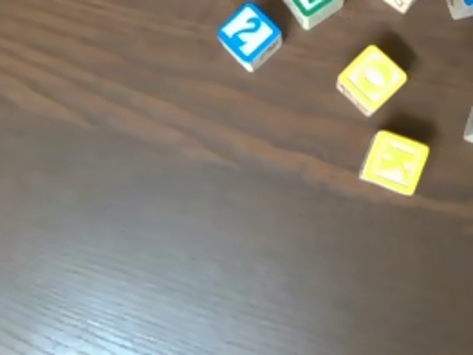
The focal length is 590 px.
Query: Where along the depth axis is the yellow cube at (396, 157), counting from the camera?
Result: About 340 millimeters
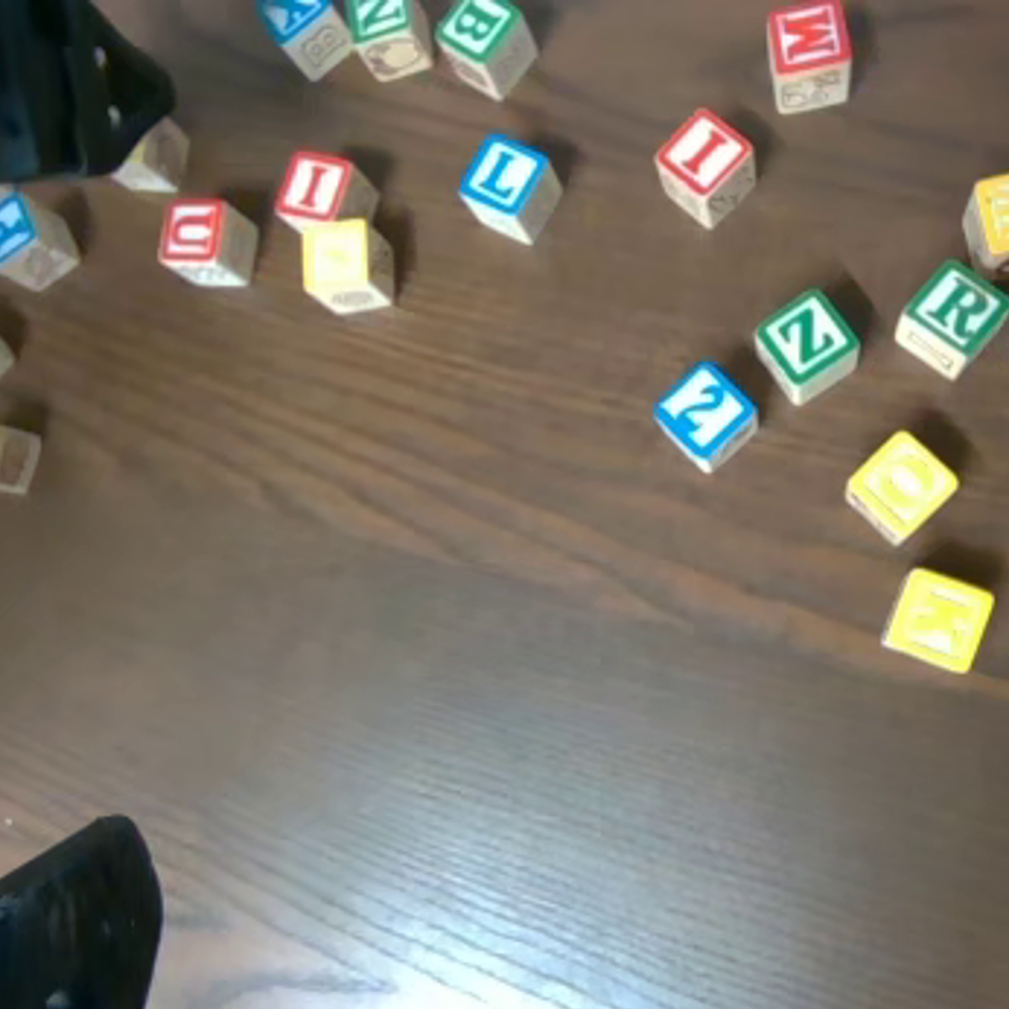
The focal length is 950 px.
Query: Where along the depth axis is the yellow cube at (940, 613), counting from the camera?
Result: About 342 millimeters
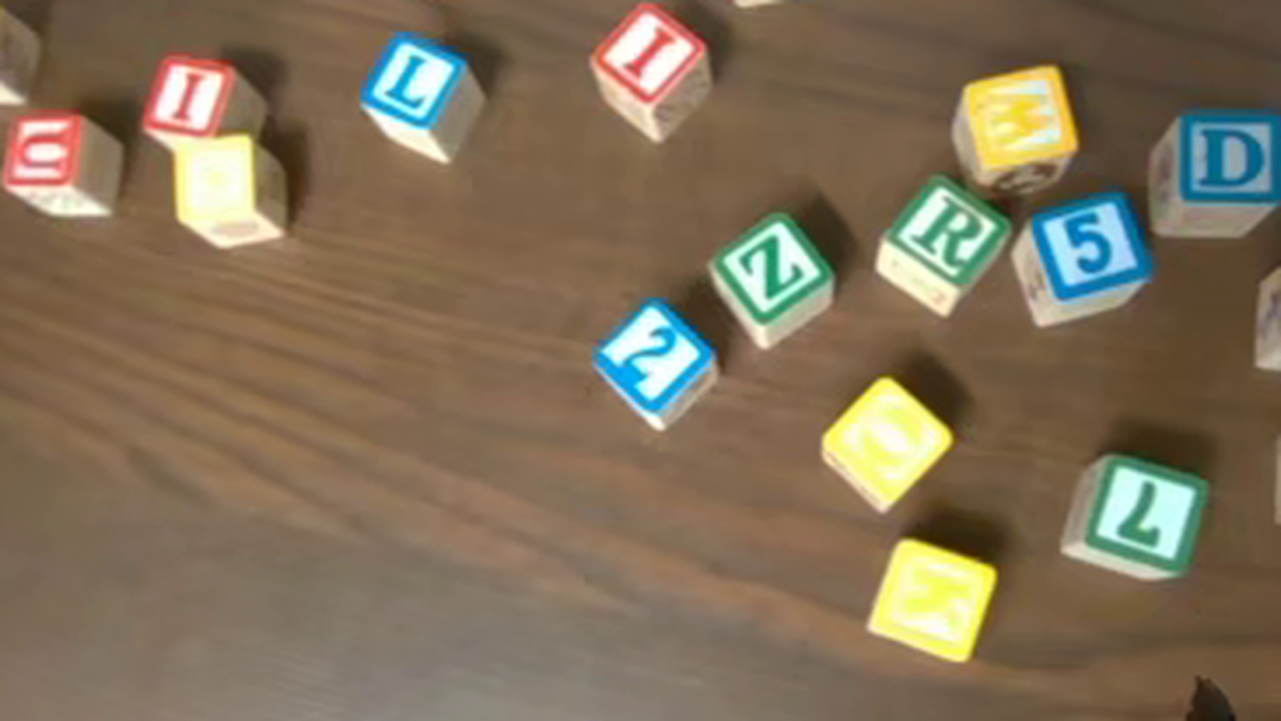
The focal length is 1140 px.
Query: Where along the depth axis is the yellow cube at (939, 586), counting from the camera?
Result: About 348 millimeters
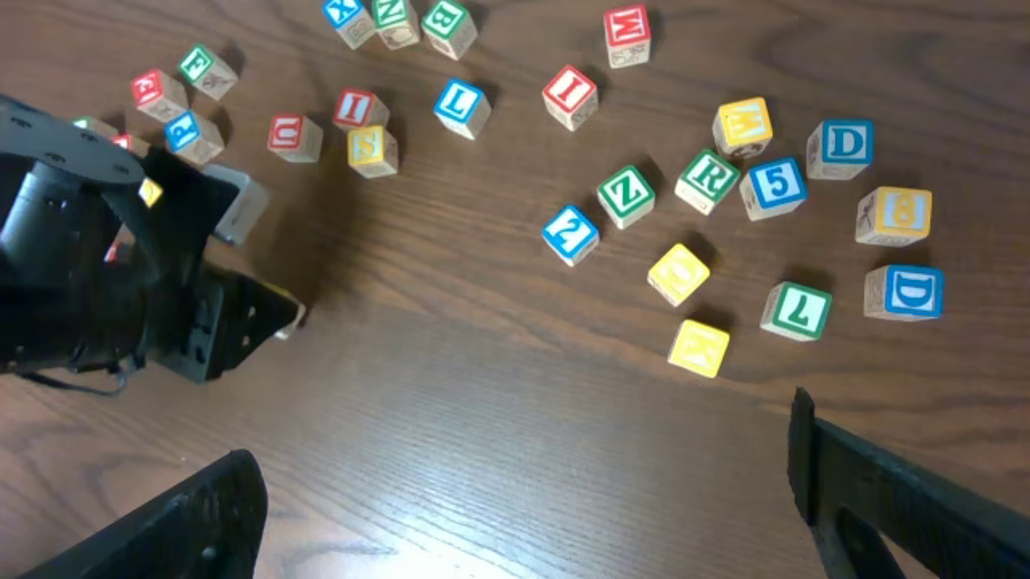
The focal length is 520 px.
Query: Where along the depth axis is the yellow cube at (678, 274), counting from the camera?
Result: About 351 millimeters
